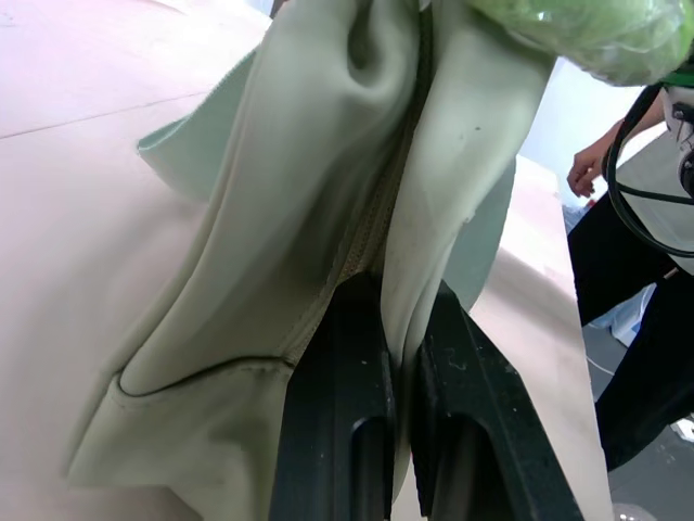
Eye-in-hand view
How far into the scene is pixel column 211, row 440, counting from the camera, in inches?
4.0
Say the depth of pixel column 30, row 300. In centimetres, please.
17.0
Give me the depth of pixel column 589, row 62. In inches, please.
2.4
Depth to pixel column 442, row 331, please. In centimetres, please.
6.3
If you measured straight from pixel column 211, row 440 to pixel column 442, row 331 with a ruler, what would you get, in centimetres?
6.8
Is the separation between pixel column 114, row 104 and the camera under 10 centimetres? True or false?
false
